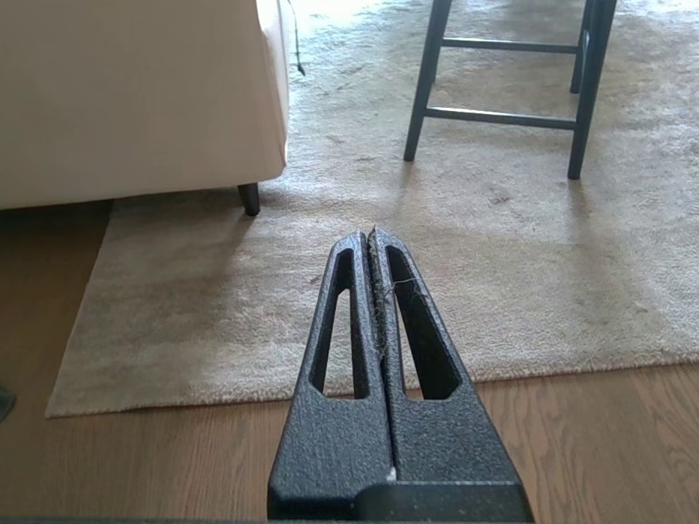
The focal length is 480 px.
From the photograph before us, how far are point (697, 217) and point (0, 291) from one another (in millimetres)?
1444

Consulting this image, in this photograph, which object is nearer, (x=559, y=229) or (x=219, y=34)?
(x=219, y=34)

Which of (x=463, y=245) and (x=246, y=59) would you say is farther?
(x=463, y=245)

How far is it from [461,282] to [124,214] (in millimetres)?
767

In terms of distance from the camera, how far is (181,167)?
34.95 inches

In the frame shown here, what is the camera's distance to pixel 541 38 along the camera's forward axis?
4.980 feet

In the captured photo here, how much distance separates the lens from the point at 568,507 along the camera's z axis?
67.1 centimetres

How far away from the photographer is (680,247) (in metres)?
0.96

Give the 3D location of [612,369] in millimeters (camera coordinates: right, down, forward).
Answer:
(428, 176, 803)

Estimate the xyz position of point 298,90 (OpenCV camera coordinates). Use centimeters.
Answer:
(-15.2, -49.6, 139.5)

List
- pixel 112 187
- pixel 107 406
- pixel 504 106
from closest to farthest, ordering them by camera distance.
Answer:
1. pixel 107 406
2. pixel 112 187
3. pixel 504 106

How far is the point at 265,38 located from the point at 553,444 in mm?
762

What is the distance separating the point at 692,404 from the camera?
2.512ft

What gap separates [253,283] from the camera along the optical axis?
3.104 feet

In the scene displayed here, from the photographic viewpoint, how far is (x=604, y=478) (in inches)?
27.39

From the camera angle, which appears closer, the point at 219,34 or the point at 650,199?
the point at 219,34

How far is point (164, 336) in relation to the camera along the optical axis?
2.864ft

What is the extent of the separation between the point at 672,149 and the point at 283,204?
909 mm

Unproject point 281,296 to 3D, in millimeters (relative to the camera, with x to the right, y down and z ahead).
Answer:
(-132, 67, 921)

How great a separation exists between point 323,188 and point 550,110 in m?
0.63

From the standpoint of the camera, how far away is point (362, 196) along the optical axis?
1.09m

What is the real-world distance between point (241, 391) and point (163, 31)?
1.882ft

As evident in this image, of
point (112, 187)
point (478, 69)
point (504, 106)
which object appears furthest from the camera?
point (478, 69)
